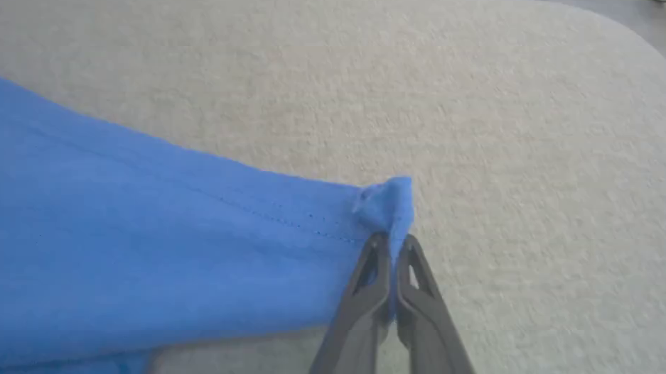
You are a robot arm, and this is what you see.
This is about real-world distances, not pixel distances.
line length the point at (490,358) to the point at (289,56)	17.8cm
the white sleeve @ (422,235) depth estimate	not in frame
